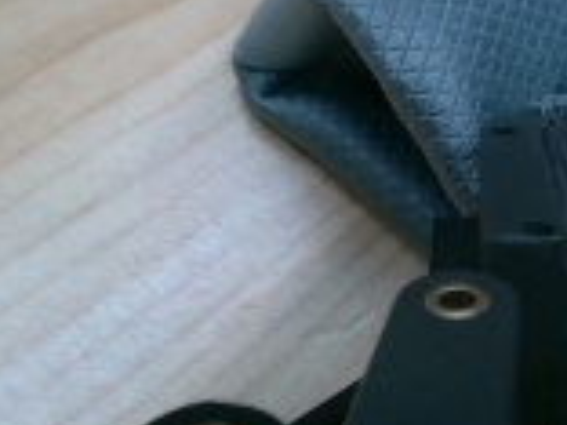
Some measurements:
[request] In this photo, does the point at (285, 176) lie less than 30 cm from the point the shot was taken from?
[reply] Yes.
[request] Compute the depth of the point at (78, 248) in camera coordinates. Tell me briefly.
[reply] The point at (78, 248) sits about 13.4 cm away.
[request] Not the pixel distance, the real one: how far is the point at (430, 128) from the point at (23, 74)? Tell me briefly.
[reply] It comes to 8.1 cm.
[request] Tell me the distance from the viewpoint to the point at (430, 128). Tell me briefly.
[reply] Around 9.8 cm.
[request] Estimate depth: the point at (256, 354). Tell me briefly.
[reply] Close to 12.5 cm.
[request] What depth does the camera see the point at (543, 201) at? Tell me briefly.
[reply] Depth: 7.9 cm.
[request] The point at (543, 201) is how far from the point at (219, 325)? Tell me briefly.
[reply] approx 6.2 cm
[request] I need to know which of the point at (23, 74) and the point at (219, 325) is farther from the camera. Tell me briefly.
[reply] The point at (23, 74) is deeper.
